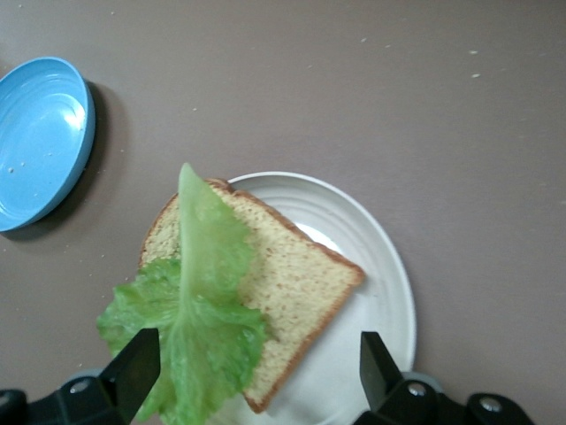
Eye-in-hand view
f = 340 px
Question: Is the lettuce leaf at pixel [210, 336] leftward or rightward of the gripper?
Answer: Left

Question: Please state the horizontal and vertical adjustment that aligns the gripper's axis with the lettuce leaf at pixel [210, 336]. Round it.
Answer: 4 cm left, 2 cm down

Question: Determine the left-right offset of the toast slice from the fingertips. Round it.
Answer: 2 cm right

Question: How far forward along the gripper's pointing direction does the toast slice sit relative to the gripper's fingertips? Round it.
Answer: 6 cm

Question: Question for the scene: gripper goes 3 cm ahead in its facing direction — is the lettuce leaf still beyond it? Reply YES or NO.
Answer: YES

